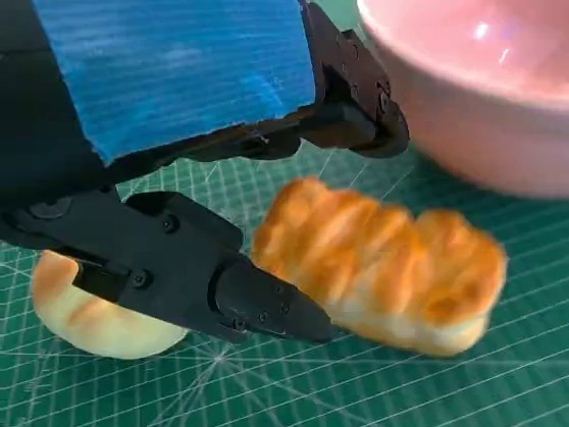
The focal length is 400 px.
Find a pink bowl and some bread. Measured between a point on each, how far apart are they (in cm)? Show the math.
Pink bowl: at (520, 71), depth ~ 27.5 cm
Bread: at (409, 282), depth ~ 17.4 cm
Difference across the image ~ 16.4 cm
Depth difference = 27.5 - 17.4 = 10.1 cm
Distance = sqrt(difference across the image**2 + depth difference**2) = sqrt(16.4**2 + 10.1**2) = 19.3 cm
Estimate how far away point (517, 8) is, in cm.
26.6
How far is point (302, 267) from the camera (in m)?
0.18
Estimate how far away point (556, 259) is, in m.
0.21
